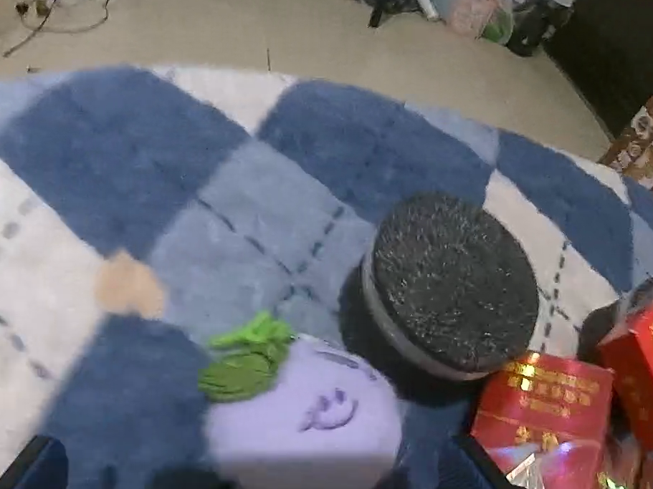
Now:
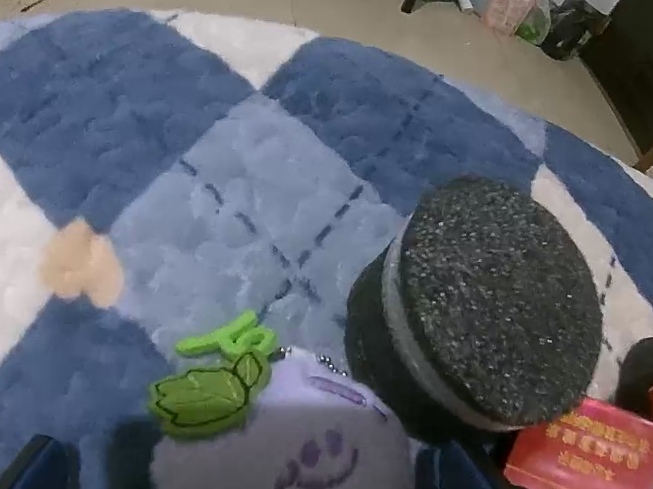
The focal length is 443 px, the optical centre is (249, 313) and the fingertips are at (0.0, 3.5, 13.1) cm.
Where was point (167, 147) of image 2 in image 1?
[184, 188]
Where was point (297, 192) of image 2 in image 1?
[292, 216]
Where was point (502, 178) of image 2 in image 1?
[457, 188]
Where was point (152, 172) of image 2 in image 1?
[175, 210]
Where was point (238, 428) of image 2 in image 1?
[268, 391]
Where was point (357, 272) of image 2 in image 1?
[345, 274]
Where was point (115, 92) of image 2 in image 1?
[134, 143]
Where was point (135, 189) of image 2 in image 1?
[164, 224]
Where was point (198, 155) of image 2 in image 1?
[210, 193]
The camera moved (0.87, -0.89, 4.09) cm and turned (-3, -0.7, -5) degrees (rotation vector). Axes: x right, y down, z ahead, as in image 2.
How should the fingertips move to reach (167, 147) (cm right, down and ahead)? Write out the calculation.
Same point in image 1: (184, 188)
Lens distortion: too large to triangulate
Estimated depth ≈ 15.7 cm
Right of the camera ≈ -3.1 cm
Down from the camera ≈ -6.3 cm
Offset = (right, down, depth) - fingertips = (-3.1, -6.3, 15.7) - (0.0, 3.5, 13.1) = (-3.1, -9.8, 2.6) cm
Would closing now pinch that exact spot? no
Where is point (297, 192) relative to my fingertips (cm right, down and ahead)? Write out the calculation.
Same point in image 1: (292, 216)
Lens distortion: small
With the camera's turn undone = (292, 216) rotated by (3, 0.7, 5) degrees = (307, 196)
Parallax in x = 307 - 297 = 10 px
Pixels from centre = 307 - 249 = 58 px
Depth = (focal length · move right - pixels from centre · move ahead) / parallax = (443 · 0.87 - 58 · 4.09) / 10 = (385.41 - 237.22) / 10 = 148.19 / 10 = 14.8 cm
Right of the camera ≈ 1.6 cm
Down from the camera ≈ -4.2 cm
Offset = (right, down, depth) - fingertips = (1.6, -4.2, 14.8) - (0.0, 3.5, 13.1) = (1.6, -7.7, 1.7) cm
Would closing now pinch that exact spot? no
